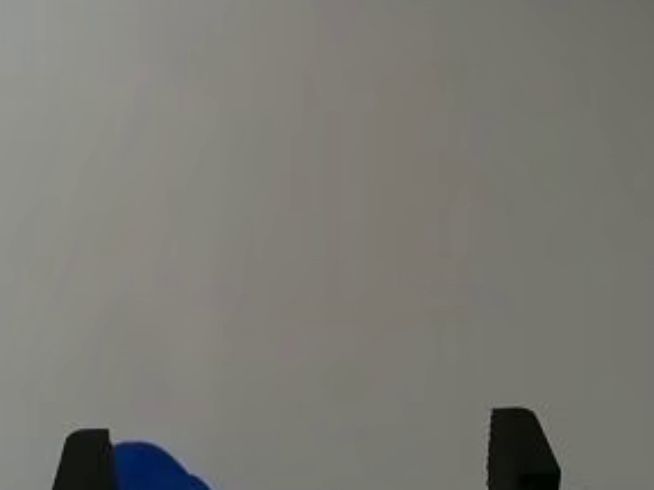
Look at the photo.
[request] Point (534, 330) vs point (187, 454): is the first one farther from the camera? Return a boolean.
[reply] true
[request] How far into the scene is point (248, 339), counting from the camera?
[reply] The camera sees point (248, 339) at a depth of 11.8 in.
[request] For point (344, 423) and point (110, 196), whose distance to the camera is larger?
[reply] Between point (344, 423) and point (110, 196), the object deeper in the scene is point (110, 196).
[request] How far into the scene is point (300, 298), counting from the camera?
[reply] Point (300, 298) appears at a camera distance of 12.3 in.
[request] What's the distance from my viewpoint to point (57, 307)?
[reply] Point (57, 307) has a depth from the camera of 11.5 in.
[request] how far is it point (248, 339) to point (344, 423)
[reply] The distance separating point (248, 339) and point (344, 423) is roughly 1.7 in.
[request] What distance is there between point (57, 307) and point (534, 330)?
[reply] The distance of point (57, 307) from point (534, 330) is about 6.5 in.
